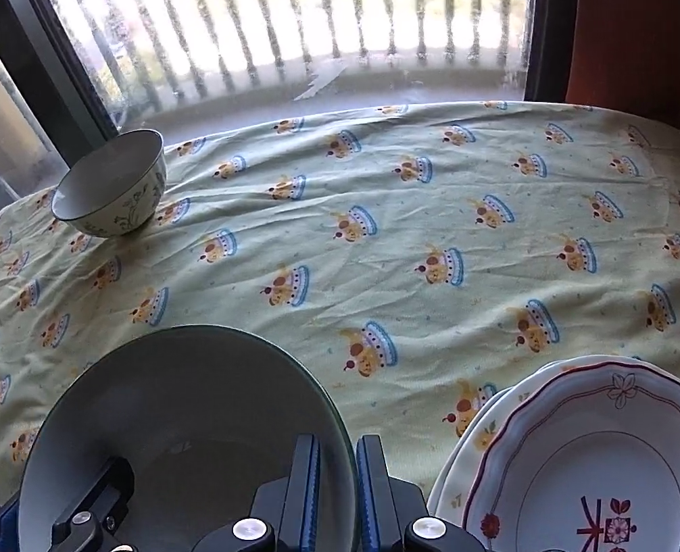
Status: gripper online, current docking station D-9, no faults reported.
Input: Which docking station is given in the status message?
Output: D-9
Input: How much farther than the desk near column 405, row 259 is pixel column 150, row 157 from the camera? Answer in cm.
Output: 5.8
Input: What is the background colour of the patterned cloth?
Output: Pale yellowish green
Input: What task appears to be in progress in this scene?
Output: Grasping or moving a large bowl
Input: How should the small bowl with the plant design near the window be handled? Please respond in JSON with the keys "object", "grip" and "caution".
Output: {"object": "small bowl with plant design", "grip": "hold gently but securely by the rim", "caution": "lift it slowly and avoid knocking it against hard surfaces"}
